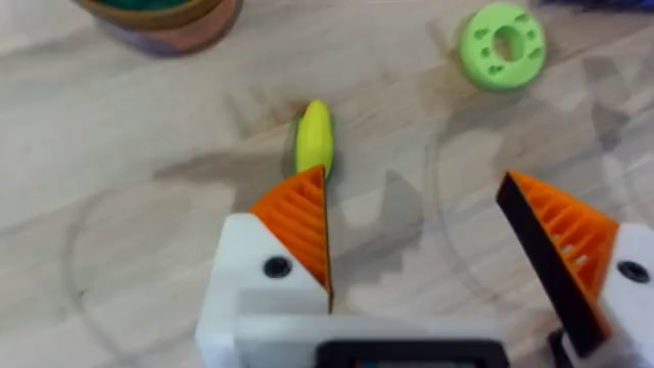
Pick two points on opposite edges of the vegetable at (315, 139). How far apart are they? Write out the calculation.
Real size ≈ 3.6 cm
Edge pixels: (294, 139), (333, 139)
Size in the image = 333 − 294 = 39 px
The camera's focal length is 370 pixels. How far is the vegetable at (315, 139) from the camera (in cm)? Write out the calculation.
Depth = focal length × real size / size in the image = 370 × 3.6 / 39 = 34.2 cm
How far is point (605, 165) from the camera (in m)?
0.43
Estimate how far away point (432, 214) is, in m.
0.39
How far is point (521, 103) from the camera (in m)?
0.42
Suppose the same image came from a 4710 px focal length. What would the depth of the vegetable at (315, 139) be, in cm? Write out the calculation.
Depth = focal length × real size / size in the image = 4710 × 3.6 / 39 = 434.8 cm
